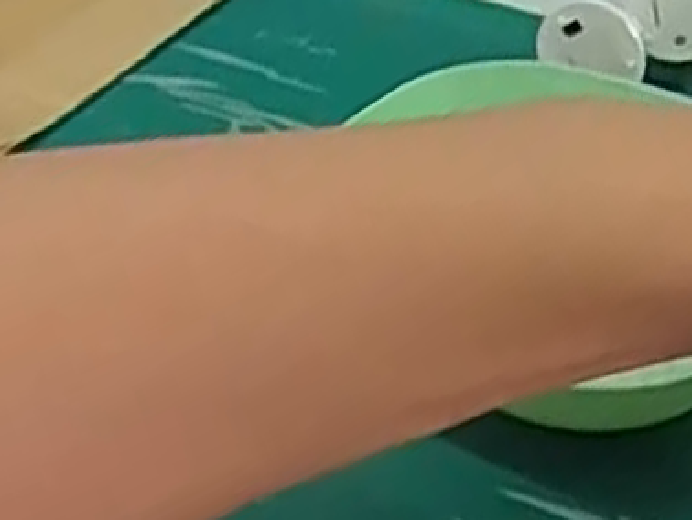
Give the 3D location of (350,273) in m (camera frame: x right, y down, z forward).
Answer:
(0.001, 0.002, 0.196)

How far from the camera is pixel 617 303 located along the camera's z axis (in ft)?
0.696

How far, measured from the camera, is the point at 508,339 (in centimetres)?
21.2

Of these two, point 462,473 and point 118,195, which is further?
point 462,473

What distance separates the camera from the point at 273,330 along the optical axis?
197 mm

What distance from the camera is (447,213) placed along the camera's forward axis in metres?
0.199

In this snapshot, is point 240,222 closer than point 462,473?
Yes

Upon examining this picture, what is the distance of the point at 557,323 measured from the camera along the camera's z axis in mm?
212

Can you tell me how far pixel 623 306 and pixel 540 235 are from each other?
2.1 centimetres

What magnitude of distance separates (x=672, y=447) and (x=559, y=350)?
0.128m

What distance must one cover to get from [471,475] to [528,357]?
0.362 feet

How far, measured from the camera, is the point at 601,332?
0.216m

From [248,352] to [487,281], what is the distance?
39 mm

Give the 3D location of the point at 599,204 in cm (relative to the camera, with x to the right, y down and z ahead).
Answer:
(3.9, -0.9, 20.4)

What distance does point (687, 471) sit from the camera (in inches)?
12.89

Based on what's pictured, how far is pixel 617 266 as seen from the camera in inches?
8.21

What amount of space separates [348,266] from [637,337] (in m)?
0.055

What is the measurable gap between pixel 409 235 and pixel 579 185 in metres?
0.028

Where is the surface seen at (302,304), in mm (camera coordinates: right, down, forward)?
(-6, 7, 196)

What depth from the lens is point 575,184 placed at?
0.203 metres

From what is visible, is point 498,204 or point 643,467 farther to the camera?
point 643,467
